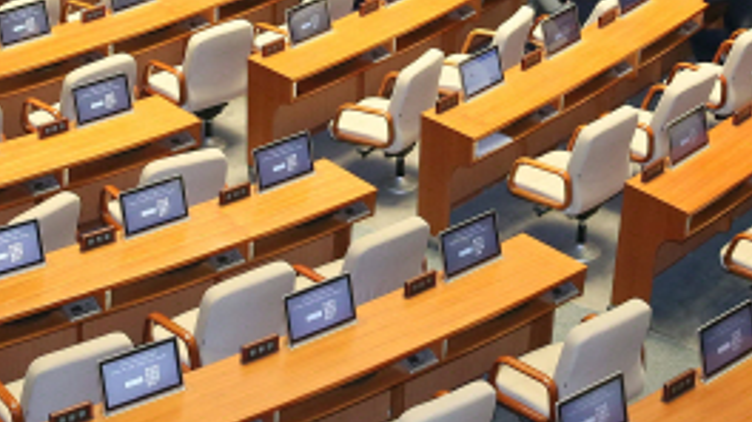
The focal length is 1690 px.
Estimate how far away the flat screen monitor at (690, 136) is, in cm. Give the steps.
Endpoints: (704, 106), (670, 164)
Physical span ≈ 34.5 cm
Apparent span = √((704 − 670)² + (164 − 106)²) = 67 px
Depth = focal length × physical span / apparent span = 1690 × 34.5 / 67 = 870.2 cm
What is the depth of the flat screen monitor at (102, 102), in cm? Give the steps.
Endpoints: (73, 107), (132, 89)
Physical span ≈ 33.7 cm
Apparent span = √((132 − 73)² + (107 − 89)²) = 62 px
Depth = focal length × physical span / apparent span = 1690 × 33.7 / 62 = 918.6 cm
